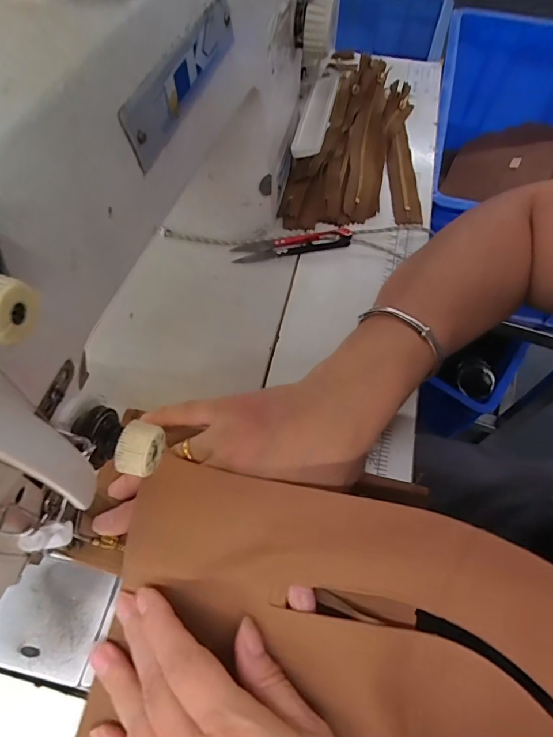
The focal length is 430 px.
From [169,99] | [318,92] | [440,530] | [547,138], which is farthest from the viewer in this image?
[547,138]

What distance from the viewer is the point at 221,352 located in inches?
13.06

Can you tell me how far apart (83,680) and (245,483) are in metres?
0.138

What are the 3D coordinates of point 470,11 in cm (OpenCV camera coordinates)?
(33.2, -61.0, 72.0)

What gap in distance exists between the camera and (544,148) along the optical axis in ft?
2.350

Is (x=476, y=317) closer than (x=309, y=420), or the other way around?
(x=309, y=420)

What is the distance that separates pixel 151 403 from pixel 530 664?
0.859 feet

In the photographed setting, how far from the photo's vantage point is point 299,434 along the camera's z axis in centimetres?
24.5

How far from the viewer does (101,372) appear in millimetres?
319

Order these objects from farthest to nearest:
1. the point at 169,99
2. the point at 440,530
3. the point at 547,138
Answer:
the point at 547,138, the point at 440,530, the point at 169,99

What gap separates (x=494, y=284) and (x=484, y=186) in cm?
55.5

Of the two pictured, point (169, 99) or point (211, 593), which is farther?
point (211, 593)

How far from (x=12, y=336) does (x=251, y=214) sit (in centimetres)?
30.1

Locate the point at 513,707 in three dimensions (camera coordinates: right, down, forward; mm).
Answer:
(120, 171, 217)

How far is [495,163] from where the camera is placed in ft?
2.379

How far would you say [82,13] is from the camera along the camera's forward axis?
0.448 feet

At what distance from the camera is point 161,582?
9.58 inches

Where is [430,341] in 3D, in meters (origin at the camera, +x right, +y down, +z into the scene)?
(0.098, -0.017, 0.270)

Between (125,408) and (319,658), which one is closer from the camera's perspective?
(319,658)

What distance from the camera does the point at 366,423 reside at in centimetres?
24.8

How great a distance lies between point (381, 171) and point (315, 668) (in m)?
0.407

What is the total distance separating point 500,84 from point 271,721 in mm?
968

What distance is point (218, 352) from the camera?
0.331m
